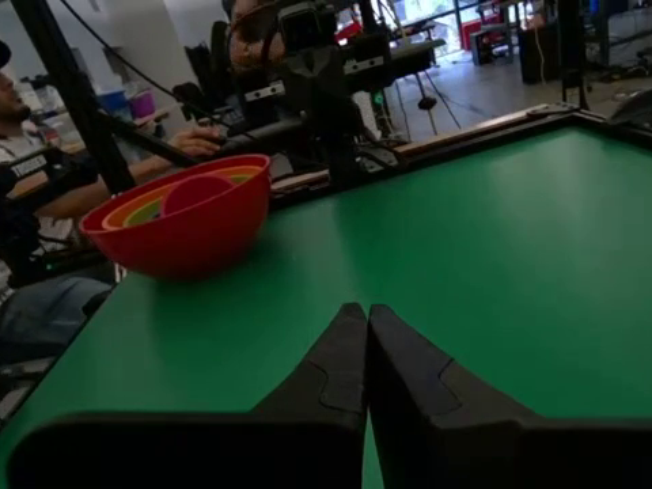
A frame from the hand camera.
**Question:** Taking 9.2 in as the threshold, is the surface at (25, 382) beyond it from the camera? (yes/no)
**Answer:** yes

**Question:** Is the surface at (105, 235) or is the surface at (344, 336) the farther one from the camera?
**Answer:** the surface at (105, 235)

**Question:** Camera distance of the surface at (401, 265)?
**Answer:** 18.0 in

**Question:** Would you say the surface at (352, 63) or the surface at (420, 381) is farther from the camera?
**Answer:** the surface at (352, 63)

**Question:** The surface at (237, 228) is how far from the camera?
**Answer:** 20.7 in

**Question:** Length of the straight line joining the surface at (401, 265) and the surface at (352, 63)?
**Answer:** 10.3 in

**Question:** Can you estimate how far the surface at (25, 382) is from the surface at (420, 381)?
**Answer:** 21.0 in

